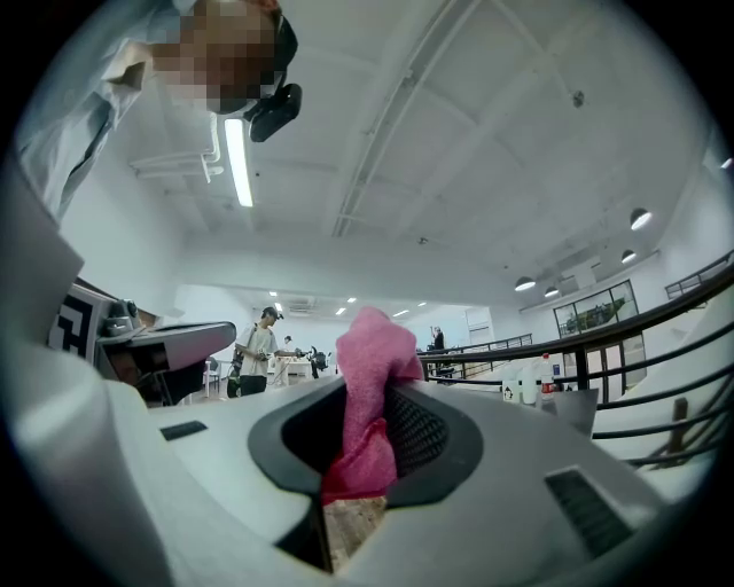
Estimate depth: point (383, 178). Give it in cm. 243.9 cm
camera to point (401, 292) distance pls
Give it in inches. 144.7 in
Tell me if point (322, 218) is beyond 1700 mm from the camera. yes
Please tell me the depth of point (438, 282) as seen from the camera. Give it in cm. 411.7 cm
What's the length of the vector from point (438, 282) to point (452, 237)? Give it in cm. 116.1 cm
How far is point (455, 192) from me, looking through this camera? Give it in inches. 105.1 in
